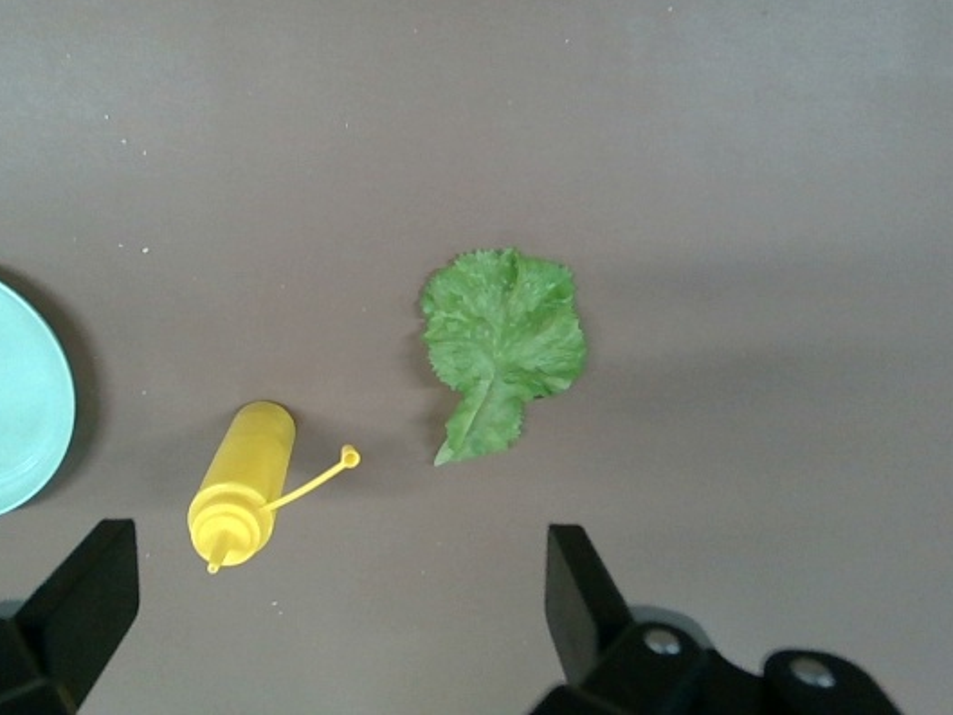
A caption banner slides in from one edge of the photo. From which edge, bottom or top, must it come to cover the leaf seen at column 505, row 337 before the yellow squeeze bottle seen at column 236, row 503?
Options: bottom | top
top
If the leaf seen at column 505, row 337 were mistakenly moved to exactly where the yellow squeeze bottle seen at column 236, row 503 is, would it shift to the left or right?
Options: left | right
left
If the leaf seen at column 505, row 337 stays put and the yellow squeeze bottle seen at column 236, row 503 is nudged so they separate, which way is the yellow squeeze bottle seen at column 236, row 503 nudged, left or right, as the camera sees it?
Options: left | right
left
